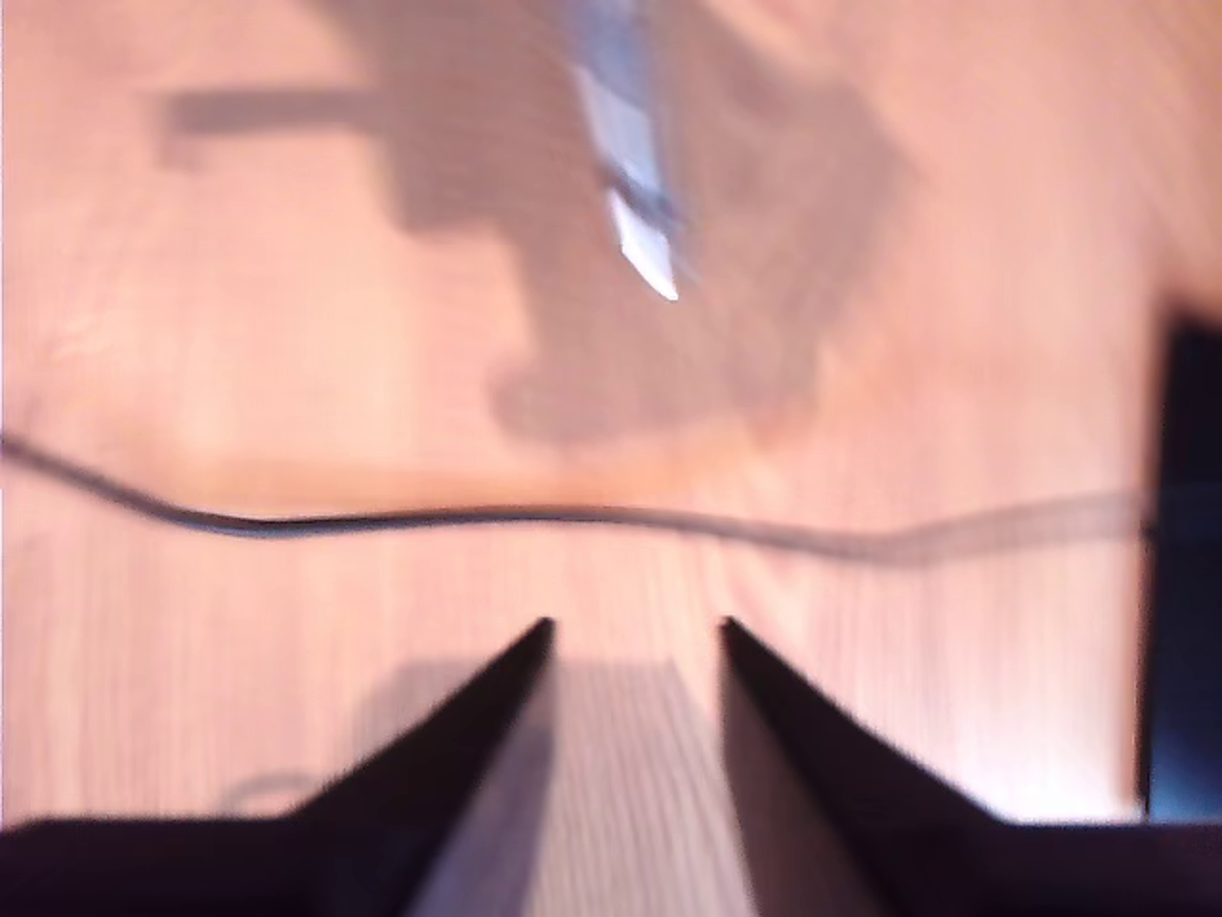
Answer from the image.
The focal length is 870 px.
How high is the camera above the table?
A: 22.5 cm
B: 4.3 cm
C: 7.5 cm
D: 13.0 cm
A: 22.5 cm

